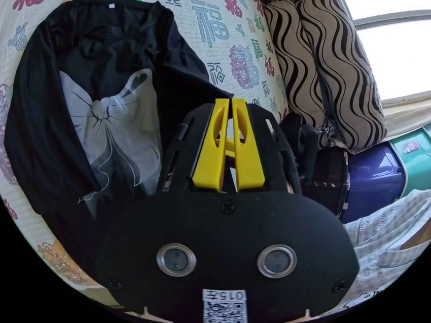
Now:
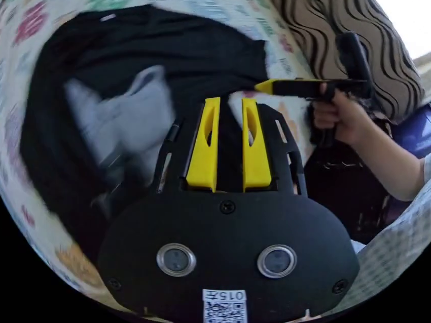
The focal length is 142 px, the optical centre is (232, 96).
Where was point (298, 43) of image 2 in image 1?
[280, 68]
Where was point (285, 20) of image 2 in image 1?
[274, 44]
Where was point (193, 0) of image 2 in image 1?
[201, 12]
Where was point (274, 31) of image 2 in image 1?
[262, 53]
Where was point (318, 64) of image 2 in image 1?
[294, 91]
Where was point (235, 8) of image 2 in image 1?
[235, 26]
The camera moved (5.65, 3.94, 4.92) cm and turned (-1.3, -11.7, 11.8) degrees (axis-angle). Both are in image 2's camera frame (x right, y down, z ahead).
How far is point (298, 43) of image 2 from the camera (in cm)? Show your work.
Match in image 1: (280, 68)
Lens distortion: too large to triangulate
Depth ≈ 87.1 cm
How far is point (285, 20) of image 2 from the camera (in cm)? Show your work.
Match in image 1: (274, 44)
Lens distortion: too large to triangulate
Depth ≈ 86.7 cm
